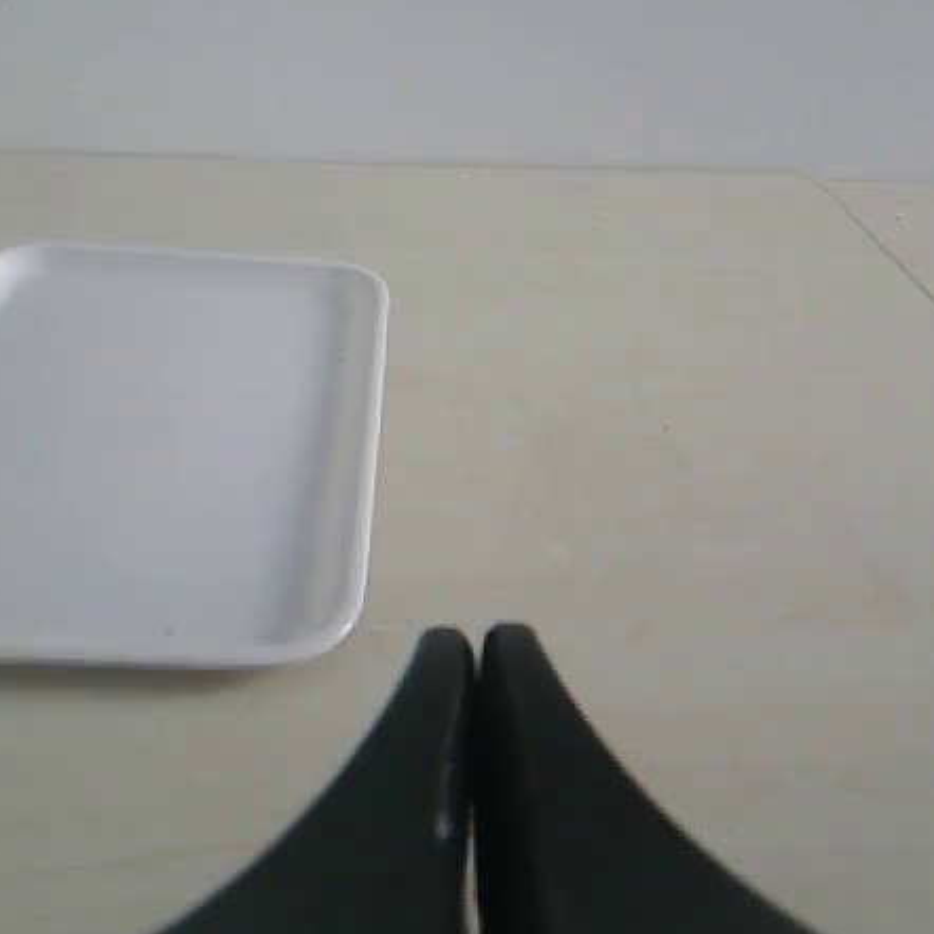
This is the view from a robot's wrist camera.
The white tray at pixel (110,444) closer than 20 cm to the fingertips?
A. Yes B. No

B

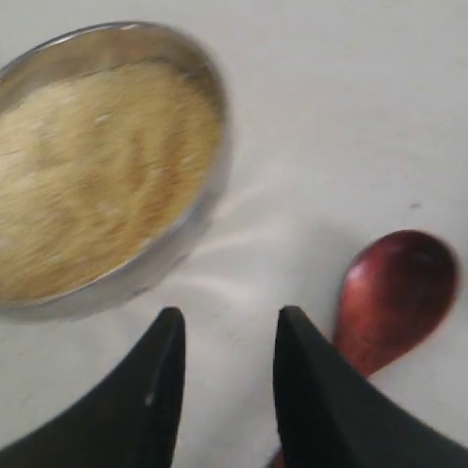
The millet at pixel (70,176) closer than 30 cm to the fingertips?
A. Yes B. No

A

